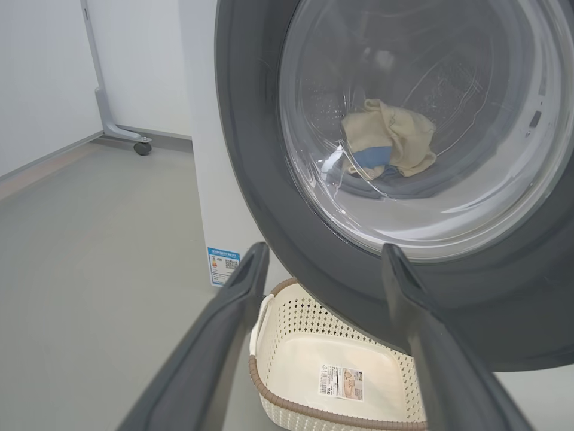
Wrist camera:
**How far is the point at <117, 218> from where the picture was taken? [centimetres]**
About 91.1 centimetres.

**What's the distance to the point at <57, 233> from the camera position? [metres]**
About 0.842 metres.

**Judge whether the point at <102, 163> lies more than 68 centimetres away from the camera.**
Yes.

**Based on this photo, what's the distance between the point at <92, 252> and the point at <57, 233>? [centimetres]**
About 14.5 centimetres.

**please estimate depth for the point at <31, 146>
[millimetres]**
About 994 millimetres.

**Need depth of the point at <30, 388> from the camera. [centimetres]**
About 50.5 centimetres.

